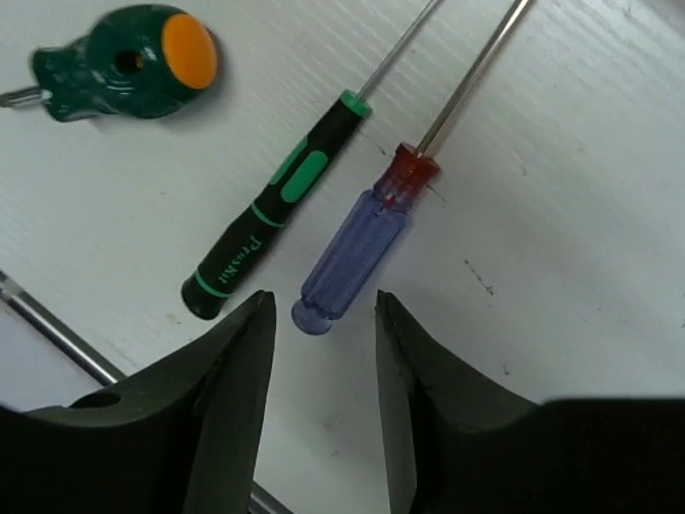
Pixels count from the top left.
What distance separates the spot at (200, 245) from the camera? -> 20.7 cm
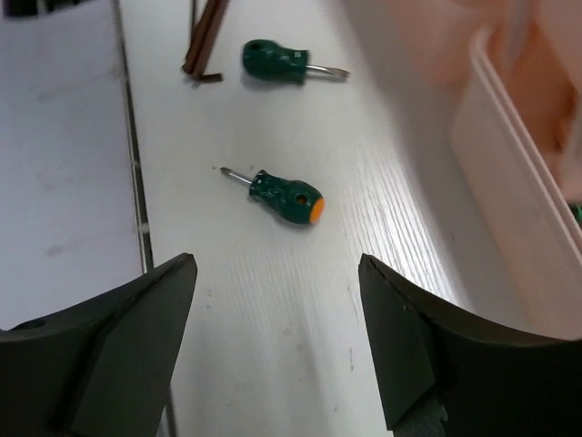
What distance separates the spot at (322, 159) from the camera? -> 31.1 cm
